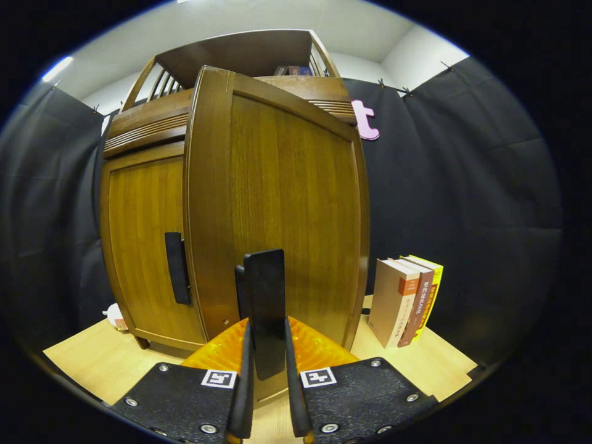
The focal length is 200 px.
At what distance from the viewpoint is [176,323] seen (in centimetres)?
33.2

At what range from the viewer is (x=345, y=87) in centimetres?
32.3

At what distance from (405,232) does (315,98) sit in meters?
0.870

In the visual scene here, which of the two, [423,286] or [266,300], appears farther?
[423,286]

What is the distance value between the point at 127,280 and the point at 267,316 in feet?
1.377

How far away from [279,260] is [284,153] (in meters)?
0.142

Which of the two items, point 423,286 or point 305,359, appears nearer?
point 305,359

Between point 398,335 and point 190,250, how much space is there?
0.595 meters

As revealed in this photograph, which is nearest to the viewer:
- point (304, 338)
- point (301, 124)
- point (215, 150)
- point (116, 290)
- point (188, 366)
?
point (188, 366)

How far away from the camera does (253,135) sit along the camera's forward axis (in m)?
0.182

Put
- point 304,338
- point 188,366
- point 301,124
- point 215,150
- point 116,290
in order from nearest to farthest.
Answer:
point 188,366
point 304,338
point 215,150
point 301,124
point 116,290

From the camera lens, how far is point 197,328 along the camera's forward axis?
0.335 meters

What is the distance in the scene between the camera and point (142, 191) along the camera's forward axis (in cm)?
30.9

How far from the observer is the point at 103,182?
0.915ft

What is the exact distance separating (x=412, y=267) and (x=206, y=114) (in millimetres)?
562

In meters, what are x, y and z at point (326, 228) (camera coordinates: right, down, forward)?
(0.042, 0.010, 0.269)

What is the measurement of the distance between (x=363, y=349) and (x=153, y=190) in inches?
28.74

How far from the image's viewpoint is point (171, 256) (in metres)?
0.288

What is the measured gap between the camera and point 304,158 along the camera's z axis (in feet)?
0.774

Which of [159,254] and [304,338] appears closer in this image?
[304,338]

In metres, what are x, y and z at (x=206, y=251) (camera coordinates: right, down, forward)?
(-0.072, 0.028, 0.146)

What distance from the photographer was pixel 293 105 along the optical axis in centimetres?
21.9

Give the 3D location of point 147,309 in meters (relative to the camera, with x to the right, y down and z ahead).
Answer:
(-0.344, 0.238, 0.324)
